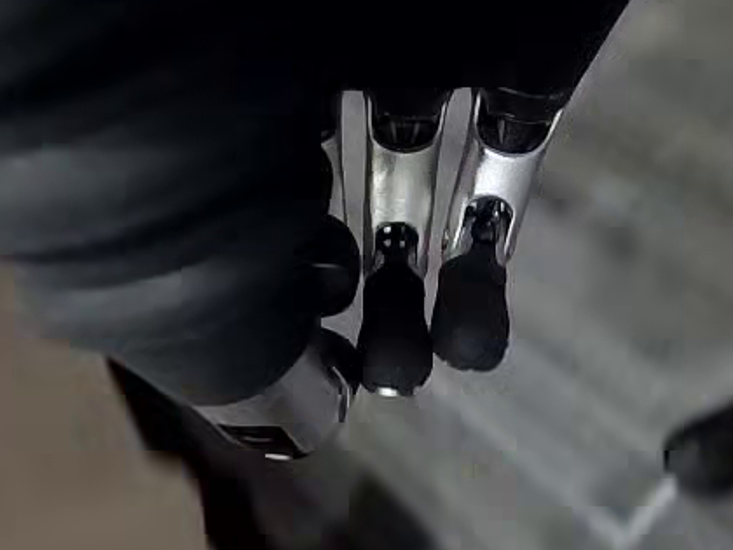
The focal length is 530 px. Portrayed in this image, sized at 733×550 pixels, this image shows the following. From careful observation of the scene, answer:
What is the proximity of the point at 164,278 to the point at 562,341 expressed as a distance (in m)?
0.566

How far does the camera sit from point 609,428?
0.527 metres

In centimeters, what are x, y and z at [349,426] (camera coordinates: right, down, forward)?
(-2.0, 18.9, 63.8)

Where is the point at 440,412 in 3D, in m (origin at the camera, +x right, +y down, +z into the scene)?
(0.086, 0.160, 0.599)

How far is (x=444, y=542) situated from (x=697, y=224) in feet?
1.368

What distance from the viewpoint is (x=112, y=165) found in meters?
0.048

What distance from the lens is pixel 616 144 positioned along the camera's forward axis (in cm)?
61.2

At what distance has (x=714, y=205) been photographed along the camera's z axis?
553mm

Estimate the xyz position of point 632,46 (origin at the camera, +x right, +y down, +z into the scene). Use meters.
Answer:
(0.297, -0.253, 0.638)

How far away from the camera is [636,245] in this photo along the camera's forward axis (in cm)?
57.1

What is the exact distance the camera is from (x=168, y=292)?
0.197 feet

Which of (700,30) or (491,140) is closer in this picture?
(491,140)

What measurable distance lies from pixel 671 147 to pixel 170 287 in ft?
2.103

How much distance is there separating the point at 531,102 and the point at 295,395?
0.238 feet

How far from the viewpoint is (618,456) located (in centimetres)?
51.7

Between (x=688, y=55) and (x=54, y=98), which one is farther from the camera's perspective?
(x=688, y=55)

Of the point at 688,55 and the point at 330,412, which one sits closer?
the point at 330,412

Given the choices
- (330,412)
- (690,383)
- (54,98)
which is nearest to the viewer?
(54,98)

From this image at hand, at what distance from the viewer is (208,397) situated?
0.281 ft

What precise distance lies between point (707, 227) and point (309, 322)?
572 mm

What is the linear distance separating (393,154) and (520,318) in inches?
19.71

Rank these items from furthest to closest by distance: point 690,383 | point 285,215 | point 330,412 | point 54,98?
point 690,383 → point 330,412 → point 285,215 → point 54,98

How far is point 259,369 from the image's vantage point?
0.281 feet
